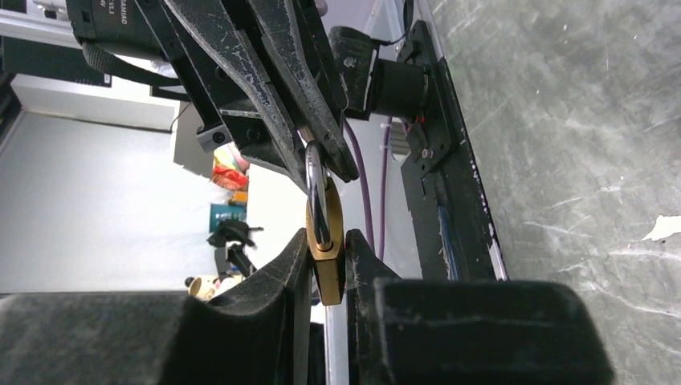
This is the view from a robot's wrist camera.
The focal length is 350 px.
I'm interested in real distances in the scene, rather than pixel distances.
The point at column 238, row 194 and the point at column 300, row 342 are 286.8 cm apart.
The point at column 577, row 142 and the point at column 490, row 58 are 12.8 cm apart.
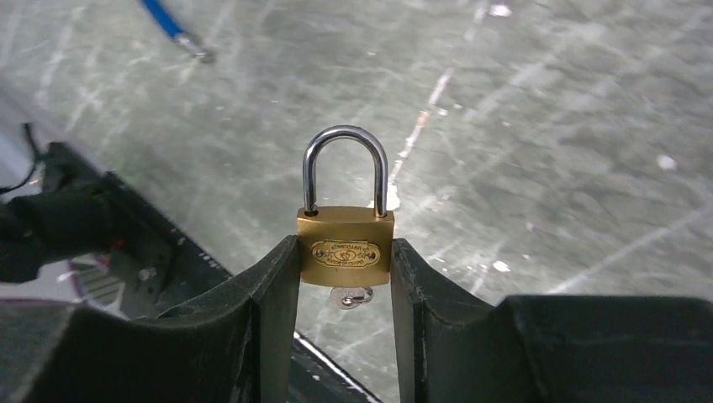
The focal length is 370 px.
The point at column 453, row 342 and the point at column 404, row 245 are 8.3 cm apart.
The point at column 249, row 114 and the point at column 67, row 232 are 19.3 cm apart.
